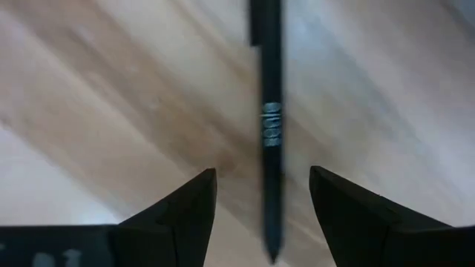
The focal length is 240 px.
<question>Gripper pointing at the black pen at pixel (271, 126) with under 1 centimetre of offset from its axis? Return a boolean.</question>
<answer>false</answer>
